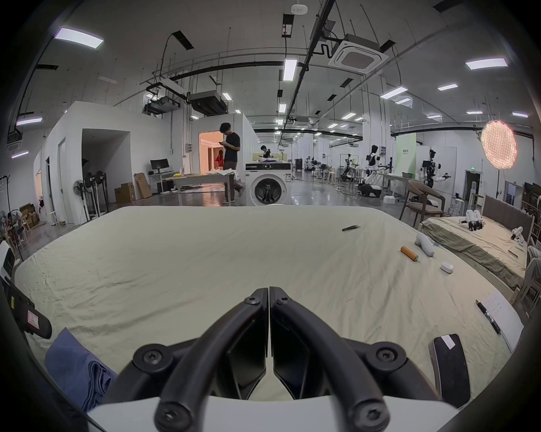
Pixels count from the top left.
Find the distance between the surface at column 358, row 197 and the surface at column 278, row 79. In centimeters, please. approximately 665.6 cm
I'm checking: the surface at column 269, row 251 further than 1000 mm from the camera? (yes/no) no
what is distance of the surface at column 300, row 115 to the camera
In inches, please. approximately 294.2 in
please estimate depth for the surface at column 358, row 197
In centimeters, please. approximately 431.2 cm
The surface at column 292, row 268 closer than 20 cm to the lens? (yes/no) no
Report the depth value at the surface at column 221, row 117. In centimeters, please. approximately 607.4 cm
